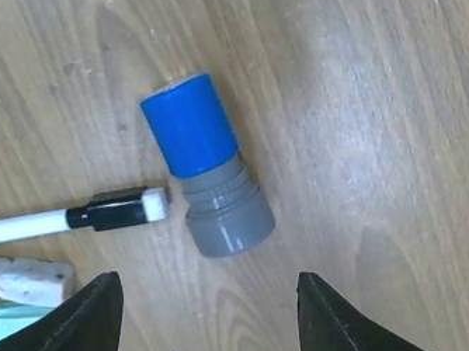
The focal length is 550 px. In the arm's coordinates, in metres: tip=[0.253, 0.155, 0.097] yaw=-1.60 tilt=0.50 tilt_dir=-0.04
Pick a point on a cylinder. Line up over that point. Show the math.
Cylinder: pixel (208, 166)
Where the gripper would land: (212, 212)
Error right in the picture ≈ 0.000 m
Error up in the picture ≈ 0.017 m
Picture right, in the arm's axes = (cos(yaw), sin(yaw)) = (cos(-1.60), sin(-1.60)) = (-0.029, -1.000)
Picture up, in the arm's axes = (-sin(yaw), cos(yaw)) = (1.000, -0.029)
Move = error right · picture right + error up · picture up = 0.000 · (-0.029, -1.000) + 0.017 · (1.000, -0.029) = (0.017, 0.000) m
New position = tip + move = (0.253, 0.155) + (0.017, 0.000) = (0.270, 0.155) m
Distance to move = √(0.017² + 0.000²) = 0.017 m
Lined up before moving (within 0.02 m)? 0.017 < 0.02, so yes
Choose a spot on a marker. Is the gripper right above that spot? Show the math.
Marker: pixel (37, 225)
Where the gripper would land: (212, 212)
Error right in the picture ≈ -0.073 m
Error up in the picture ≈ -0.013 m
Picture right, in the arm's axes = (cos(yaw), sin(yaw)) = (cos(-1.60), sin(-1.60)) = (-0.029, -1.000)
Picture up, in the arm's axes = (-sin(yaw), cos(yaw)) = (1.000, -0.029)
Move = error right · picture right + error up · picture up = -0.073 · (-0.029, -1.000) + (-0.013) · (1.000, -0.029) = (-0.011, 0.073) m
New position = tip + move = (0.253, 0.155) + (-0.011, 0.073) = (0.242, 0.228) m
Distance to move = √((-0.011)² + 0.073²) = 0.074 m
Lined up (within 0.02 m)? 0.074 ≥ 0.02, so no
